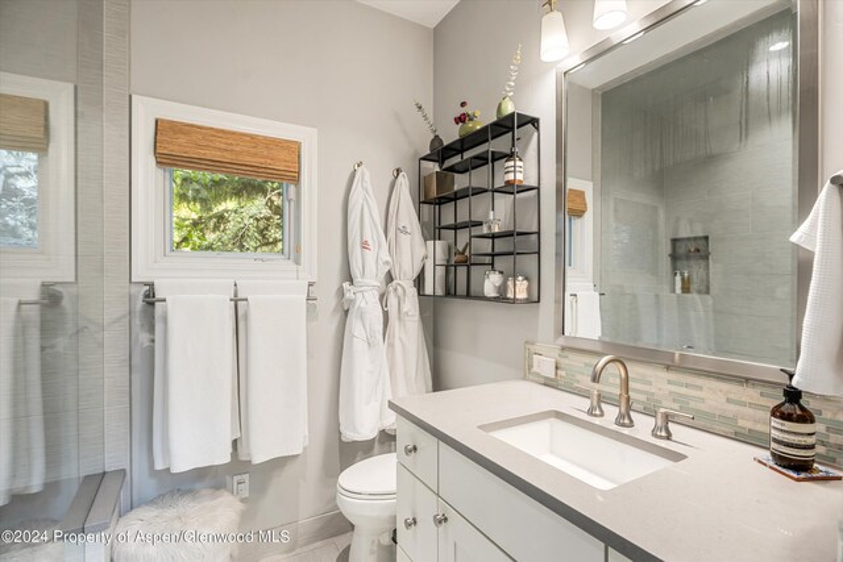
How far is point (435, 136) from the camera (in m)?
2.088
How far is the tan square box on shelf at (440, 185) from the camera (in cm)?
202.3
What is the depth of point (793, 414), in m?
0.808
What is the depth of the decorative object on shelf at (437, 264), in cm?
210.9
